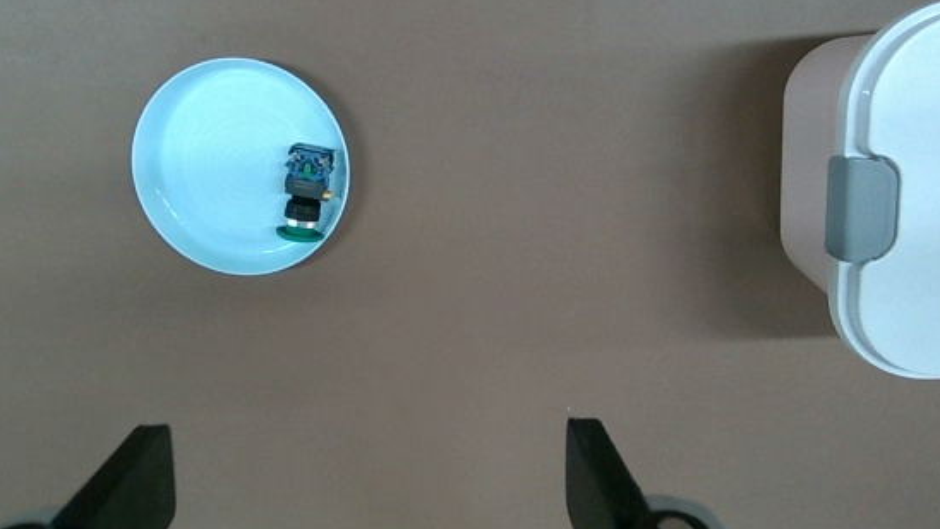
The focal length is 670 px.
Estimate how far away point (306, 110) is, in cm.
55.3
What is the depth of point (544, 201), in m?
0.561
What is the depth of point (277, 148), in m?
0.562
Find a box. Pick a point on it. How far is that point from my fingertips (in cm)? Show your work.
Where the fingertips would meet: at (373, 432), depth ≈ 16.4 cm
Box: at (906, 217), depth ≈ 39.5 cm
Forward = object depth - fingertip depth = 39.5 - 16.4 = 23.1 cm
Right of the fingertips ≈ 30.5 cm
Down from the fingertips ≈ -4.0 cm
Total distance = √(forward² + right² + down²) = √(23.1² + 30.5² + (-4.0)²) = 38.5 cm
